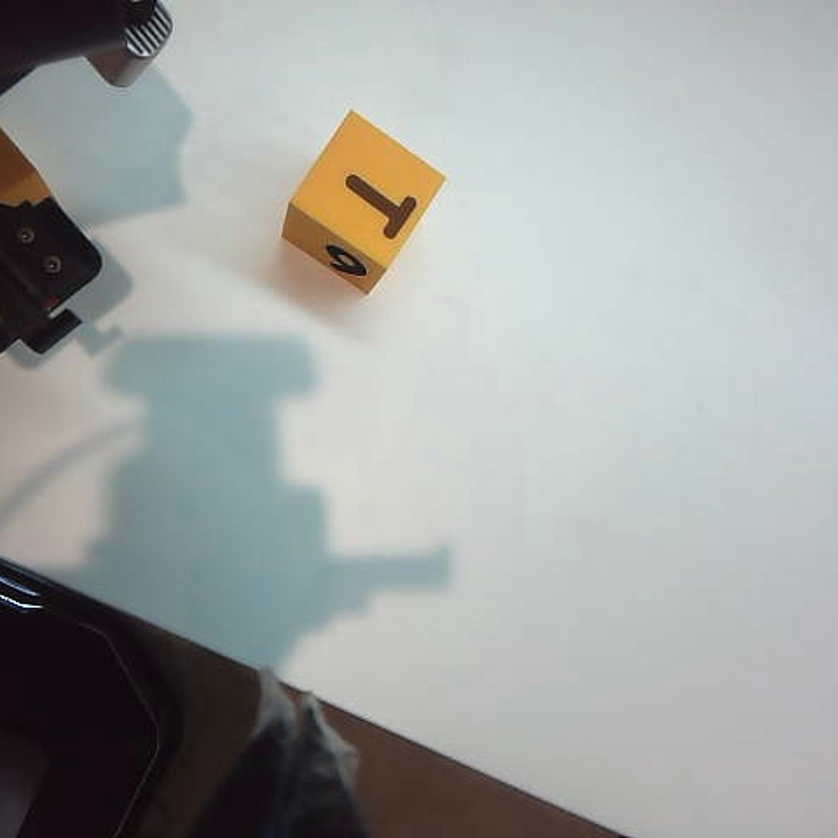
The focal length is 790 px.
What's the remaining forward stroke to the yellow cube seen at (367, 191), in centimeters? Approx. 28.0 cm
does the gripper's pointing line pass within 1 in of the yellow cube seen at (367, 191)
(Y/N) Y
